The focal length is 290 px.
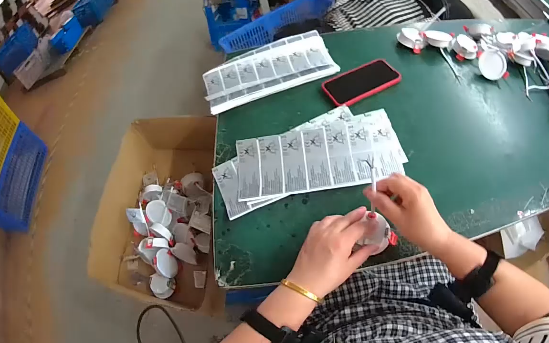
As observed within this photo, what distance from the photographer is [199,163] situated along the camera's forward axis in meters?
0.867

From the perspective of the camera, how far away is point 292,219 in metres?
0.486

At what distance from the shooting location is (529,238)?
78.6 cm

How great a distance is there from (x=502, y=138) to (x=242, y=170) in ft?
1.713

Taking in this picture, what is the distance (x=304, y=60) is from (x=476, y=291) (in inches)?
23.29

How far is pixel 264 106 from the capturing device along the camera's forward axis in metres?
0.628

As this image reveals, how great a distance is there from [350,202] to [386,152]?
0.379 feet

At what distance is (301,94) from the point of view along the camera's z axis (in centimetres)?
61.9

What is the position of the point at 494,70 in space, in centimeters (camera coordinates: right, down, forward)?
(49.0, -22.3, 49.3)

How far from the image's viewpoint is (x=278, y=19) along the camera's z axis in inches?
59.57

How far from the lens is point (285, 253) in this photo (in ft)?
1.515

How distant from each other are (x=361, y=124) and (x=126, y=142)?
2.096ft

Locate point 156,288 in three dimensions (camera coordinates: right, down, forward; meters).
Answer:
(-0.298, 0.286, 0.638)

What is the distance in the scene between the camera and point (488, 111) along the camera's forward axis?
0.490m

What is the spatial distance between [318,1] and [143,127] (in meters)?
1.328

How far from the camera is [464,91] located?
20.68 inches

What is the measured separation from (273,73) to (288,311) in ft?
1.690

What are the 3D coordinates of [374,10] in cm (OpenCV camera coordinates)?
(30.9, -52.4, 80.6)
